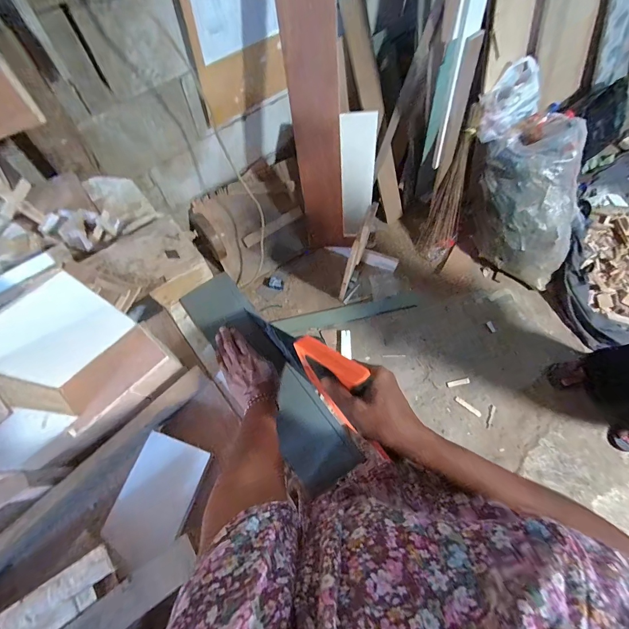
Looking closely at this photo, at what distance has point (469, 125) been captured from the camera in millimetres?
1324

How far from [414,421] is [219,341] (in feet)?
1.121

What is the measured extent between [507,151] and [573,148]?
0.715 ft

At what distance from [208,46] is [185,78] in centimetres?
10.7

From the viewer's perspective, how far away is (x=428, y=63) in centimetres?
128.2

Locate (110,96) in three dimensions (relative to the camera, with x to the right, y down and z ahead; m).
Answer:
(-0.535, -0.571, 0.855)

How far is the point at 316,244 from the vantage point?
4.791ft

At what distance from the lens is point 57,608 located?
14.59 inches

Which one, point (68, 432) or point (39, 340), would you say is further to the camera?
point (68, 432)

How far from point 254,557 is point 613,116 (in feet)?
7.892

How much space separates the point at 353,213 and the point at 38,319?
1.355m

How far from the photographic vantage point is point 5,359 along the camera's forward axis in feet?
1.084

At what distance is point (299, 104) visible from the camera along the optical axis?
3.293 ft

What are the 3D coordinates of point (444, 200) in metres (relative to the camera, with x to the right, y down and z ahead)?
(0.564, -0.497, 1.415)

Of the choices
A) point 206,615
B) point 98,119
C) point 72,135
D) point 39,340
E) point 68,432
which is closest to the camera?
point 206,615

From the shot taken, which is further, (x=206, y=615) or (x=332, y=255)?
(x=332, y=255)

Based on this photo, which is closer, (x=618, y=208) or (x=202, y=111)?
(x=202, y=111)

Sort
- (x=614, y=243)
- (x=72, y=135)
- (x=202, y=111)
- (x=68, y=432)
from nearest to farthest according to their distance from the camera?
(x=68, y=432) → (x=72, y=135) → (x=202, y=111) → (x=614, y=243)

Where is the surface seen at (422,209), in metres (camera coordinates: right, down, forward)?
(0.530, -0.513, 1.596)

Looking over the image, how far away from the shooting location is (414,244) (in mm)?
1605

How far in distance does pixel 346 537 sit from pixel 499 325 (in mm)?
1439

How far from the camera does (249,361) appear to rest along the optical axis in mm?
505

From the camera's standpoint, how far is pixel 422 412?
50.13 inches
